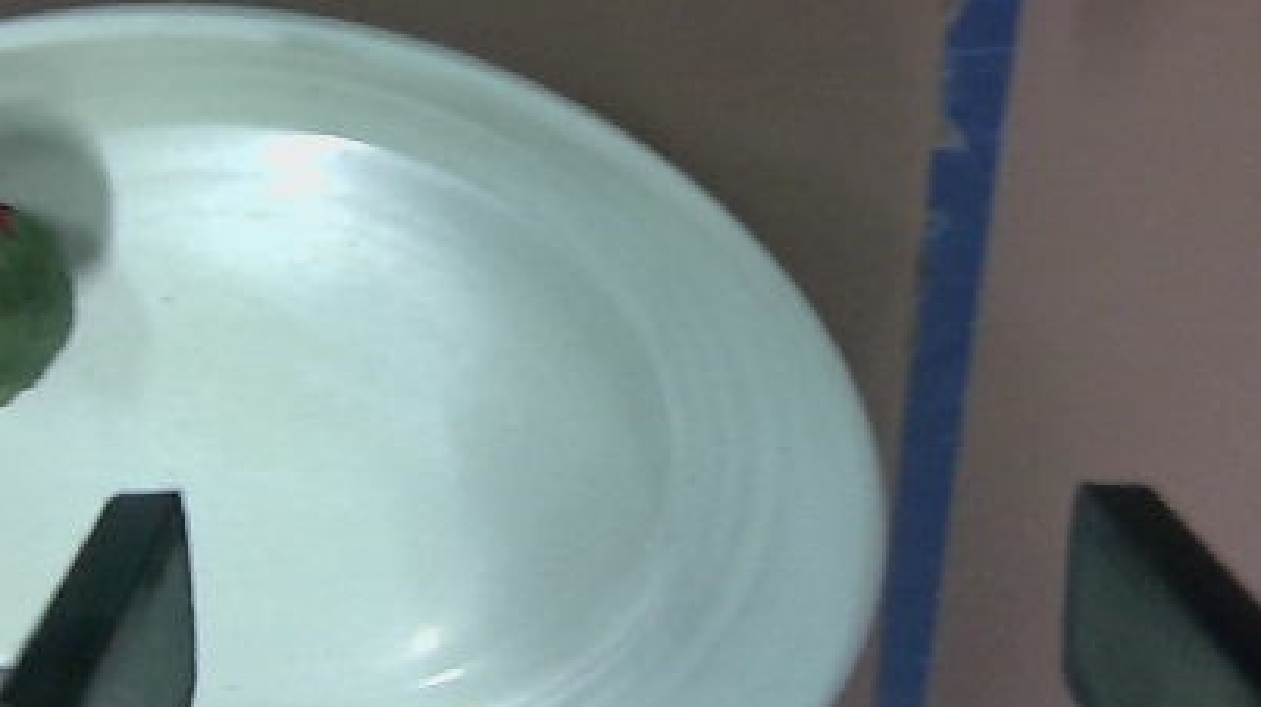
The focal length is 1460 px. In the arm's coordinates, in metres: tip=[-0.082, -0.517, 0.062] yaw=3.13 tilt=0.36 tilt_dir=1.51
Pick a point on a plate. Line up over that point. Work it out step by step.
Plate: at (505, 430)
Where the gripper would land: (614, 245)
Gap right in the picture ≈ -0.018 m
Gap up in the picture ≈ -0.042 m
Picture right, in the arm's axes = (cos(yaw), sin(yaw)) = (cos(3.13), sin(3.13)) = (-1.000, 0.012)
Picture up, in the arm's axes = (-sin(yaw), cos(yaw)) = (-0.012, -1.000)
Move = gap right × picture right + gap up × picture up = -0.018 × (-1.000, 0.012) + (-0.042) × (-0.012, -1.000) = (0.019, 0.042) m
Goal = tip + move = (-0.082, -0.517) + (0.019, 0.042) = (-0.063, -0.475) m
Length of the move = √(0.019² + 0.042²) = 0.046 m
Lined up already (within 0.02 m)? 0.046 ≥ 0.02, so no
